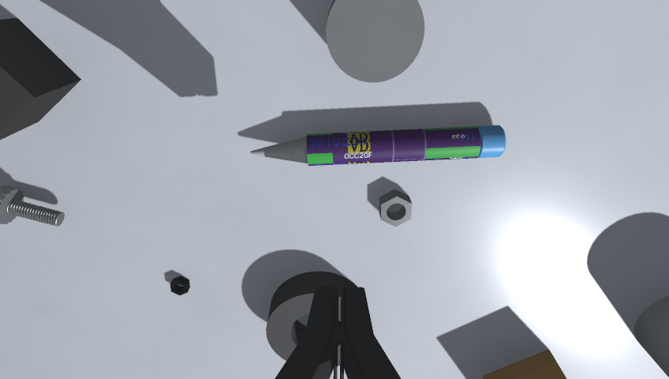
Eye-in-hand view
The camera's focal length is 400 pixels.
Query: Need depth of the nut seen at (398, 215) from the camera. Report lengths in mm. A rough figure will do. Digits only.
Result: 218
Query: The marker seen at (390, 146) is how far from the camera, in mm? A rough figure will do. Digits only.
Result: 188
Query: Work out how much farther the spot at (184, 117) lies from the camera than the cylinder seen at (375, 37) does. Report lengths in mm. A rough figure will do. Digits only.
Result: 38
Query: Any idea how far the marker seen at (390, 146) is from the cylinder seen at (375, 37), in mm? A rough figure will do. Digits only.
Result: 51
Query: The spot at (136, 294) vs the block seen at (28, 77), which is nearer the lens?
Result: block seen at (28, 77)
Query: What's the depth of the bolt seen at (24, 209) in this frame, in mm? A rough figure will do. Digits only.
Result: 204
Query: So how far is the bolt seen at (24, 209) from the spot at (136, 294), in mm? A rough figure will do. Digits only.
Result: 77
